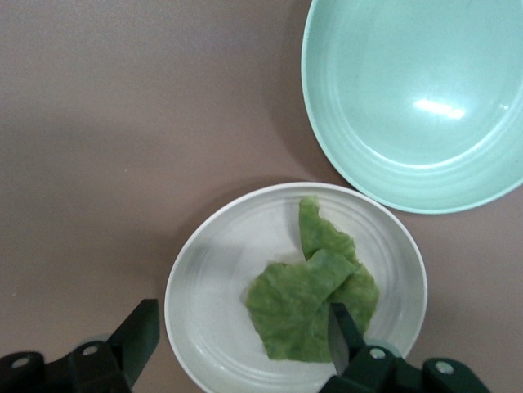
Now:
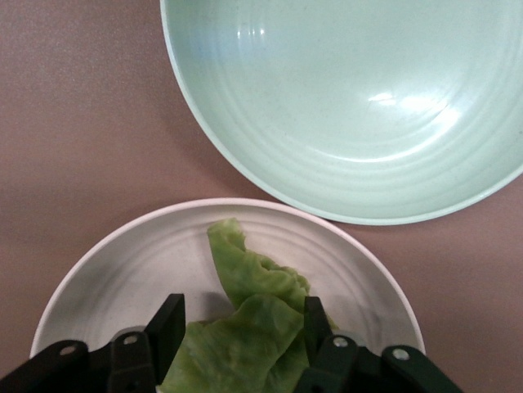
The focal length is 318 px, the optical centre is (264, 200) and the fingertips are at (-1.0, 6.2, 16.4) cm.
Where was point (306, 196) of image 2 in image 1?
[367, 185]
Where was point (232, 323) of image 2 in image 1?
[305, 266]
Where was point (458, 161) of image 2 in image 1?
[471, 174]
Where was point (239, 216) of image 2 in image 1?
[319, 194]
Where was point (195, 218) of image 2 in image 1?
[290, 192]
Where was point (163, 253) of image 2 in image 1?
[258, 213]
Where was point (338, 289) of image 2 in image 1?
[374, 251]
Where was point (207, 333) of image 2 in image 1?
[285, 271]
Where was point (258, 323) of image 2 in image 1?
[322, 268]
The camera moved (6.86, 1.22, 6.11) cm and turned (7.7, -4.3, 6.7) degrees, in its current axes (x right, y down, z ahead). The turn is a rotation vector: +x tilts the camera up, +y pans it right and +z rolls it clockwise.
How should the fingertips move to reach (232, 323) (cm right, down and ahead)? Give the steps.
Same point in image 1: (305, 266)
Lens distortion: small
Without the rotation = (305, 266) rotated by (-7.7, 4.3, -6.7) degrees = (342, 306)
Disparity in x = 342 - 232 = 110 px
Pixels from centre = 342 - 264 = 78 px
Depth = (focal length * move right - pixels from centre * move ahead) / disparity = (318 * 6.86 - 78 * 6.11) / 110 = (2181.48 - 476.58) / 110 = 1704.9 / 110 = 15.5 cm
Right of the camera = (x - centre x) * depth / focal length = (232 - 264) * 15.5 / 318 = -1.6 cm
Down from the camera = (y - centre y) * depth / focal length = (323 - 200) * 15.5 / 318 = 6.0 cm
Offset = (right, down, depth) - fingertips = (-1.6, 6.0, 15.5) - (-1.0, 6.2, 16.4) = (-0.6, -0.2, -0.9) cm
Between the fingers? yes
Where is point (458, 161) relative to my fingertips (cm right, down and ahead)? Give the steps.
Same point in image 1: (471, 174)
Lens distortion: small
Without the rotation = (471, 174) rotated by (-7.7, 4.3, -6.7) degrees = (503, 190)
Disparity in x = 503 - 458 = 45 px
Pixels from centre = 503 - 264 = 239 px
Depth = (focal length * move right - pixels from centre * move ahead) / disparity = (318 * 6.86 - 239 * 6.11) / 45 = (2181.48 - 1460.29) / 45 = 721.19 / 45 = 16.0 cm
Right of the camera ≈ 9.9 cm
Down from the camera ≈ -1.9 cm
Offset = (right, down, depth) - fingertips = (9.9, -1.9, 16.0) - (-1.0, 6.2, 16.4) = (10.9, -8.1, -0.4) cm
Between the fingers? no
